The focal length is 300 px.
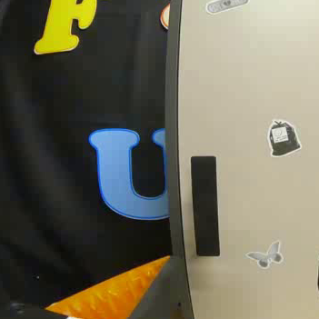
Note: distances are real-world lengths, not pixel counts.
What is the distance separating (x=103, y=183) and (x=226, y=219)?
1.865 ft

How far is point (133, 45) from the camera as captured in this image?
2.853 feet

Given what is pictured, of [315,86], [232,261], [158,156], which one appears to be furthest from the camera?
[158,156]

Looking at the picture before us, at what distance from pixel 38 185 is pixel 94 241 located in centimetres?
26.4

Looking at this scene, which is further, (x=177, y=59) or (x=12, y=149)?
(x=12, y=149)

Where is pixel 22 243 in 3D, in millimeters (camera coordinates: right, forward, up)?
(-499, 925, -335)

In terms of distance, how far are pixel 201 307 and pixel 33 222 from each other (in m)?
0.714

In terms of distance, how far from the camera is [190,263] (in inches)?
15.50

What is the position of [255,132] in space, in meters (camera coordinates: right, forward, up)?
(0.117, 0.349, 0.038)

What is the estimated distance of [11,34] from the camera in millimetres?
937

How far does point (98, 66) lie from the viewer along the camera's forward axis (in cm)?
88.4

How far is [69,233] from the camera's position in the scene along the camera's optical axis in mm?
909

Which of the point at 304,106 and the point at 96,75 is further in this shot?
the point at 96,75

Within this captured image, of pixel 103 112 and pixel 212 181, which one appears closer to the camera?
pixel 212 181

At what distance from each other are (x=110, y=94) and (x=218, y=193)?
0.617 m

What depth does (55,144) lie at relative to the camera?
35.74 inches

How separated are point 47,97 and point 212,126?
2.370 feet

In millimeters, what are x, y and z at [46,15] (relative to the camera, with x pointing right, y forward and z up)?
(-453, 915, 560)

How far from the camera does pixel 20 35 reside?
36.64 inches

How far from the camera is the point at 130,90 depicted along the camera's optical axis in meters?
0.870

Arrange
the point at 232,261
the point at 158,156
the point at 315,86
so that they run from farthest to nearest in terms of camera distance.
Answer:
the point at 158,156 → the point at 232,261 → the point at 315,86

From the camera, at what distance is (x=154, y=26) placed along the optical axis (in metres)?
0.854

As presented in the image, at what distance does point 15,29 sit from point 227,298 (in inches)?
45.20
